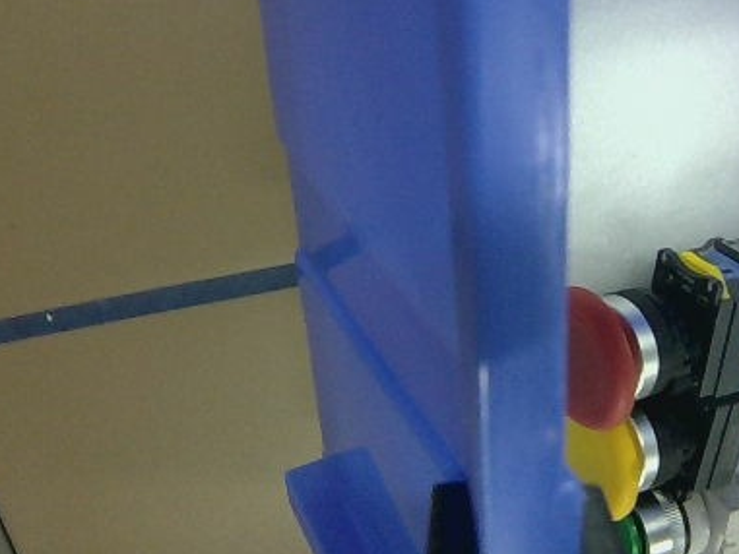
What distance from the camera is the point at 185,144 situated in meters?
0.287

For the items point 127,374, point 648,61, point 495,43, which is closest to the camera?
point 495,43

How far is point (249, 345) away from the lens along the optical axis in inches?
12.92

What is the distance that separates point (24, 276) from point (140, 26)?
0.091 metres

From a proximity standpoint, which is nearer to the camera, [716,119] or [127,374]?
[716,119]

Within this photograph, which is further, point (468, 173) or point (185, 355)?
point (185, 355)

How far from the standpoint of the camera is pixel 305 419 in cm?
34.8

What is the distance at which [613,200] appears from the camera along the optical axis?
25.3cm

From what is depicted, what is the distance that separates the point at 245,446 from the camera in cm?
35.0

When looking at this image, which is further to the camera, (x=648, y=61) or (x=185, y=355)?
(x=185, y=355)

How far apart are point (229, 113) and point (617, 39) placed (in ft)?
0.402

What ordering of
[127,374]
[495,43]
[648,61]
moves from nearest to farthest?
[495,43], [648,61], [127,374]

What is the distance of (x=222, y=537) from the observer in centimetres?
36.7

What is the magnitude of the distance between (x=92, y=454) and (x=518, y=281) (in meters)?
0.273

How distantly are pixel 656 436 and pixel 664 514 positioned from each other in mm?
28

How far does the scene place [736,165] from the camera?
26.2 cm

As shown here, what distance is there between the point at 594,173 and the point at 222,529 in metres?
0.211

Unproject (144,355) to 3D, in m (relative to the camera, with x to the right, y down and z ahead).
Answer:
(-0.078, 0.027, 0.323)

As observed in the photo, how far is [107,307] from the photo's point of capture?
311 millimetres

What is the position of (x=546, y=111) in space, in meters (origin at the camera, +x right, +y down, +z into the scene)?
(0.019, -0.018, 0.093)

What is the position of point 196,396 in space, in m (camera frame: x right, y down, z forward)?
(-0.062, 0.043, 0.335)

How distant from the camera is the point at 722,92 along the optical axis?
248 millimetres
